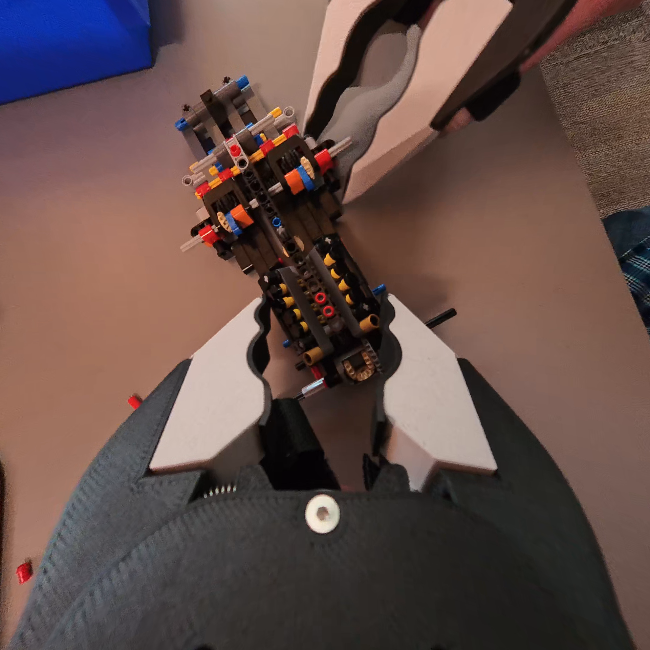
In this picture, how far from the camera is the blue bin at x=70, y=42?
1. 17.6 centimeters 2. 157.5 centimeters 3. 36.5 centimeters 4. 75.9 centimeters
1. 17.6 centimeters
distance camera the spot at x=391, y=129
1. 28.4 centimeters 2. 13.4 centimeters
2. 13.4 centimeters
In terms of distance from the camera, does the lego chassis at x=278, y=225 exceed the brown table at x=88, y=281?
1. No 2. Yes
1. No
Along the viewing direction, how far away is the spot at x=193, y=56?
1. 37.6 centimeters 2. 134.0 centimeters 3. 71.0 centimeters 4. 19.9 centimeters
4. 19.9 centimeters
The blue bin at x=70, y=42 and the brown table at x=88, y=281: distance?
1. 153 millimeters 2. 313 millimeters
1. 153 millimeters
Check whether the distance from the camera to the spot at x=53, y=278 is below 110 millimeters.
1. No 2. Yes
1. No
